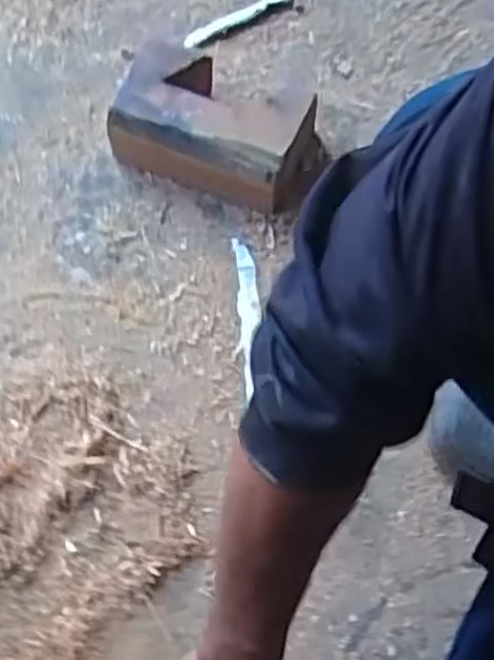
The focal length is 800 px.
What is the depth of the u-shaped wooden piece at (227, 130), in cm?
77.4
